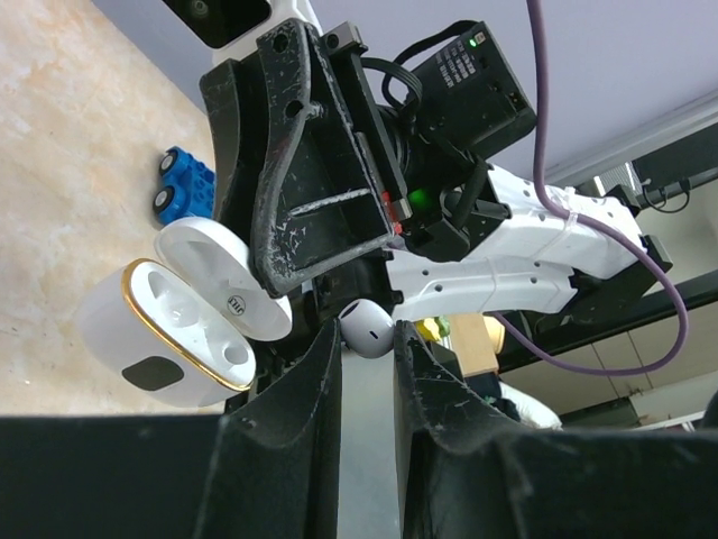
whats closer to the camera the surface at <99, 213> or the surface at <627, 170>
the surface at <99, 213>
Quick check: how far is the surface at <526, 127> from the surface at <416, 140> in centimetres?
6.5 centimetres
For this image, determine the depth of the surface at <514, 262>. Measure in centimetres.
46.2 centimetres
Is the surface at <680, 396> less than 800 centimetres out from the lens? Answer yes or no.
yes
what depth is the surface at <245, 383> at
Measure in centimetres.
15.4 centimetres
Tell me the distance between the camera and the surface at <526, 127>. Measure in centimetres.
28.2 centimetres
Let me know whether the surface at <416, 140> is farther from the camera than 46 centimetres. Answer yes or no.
no
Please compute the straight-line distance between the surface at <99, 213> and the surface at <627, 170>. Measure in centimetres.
83.7 centimetres
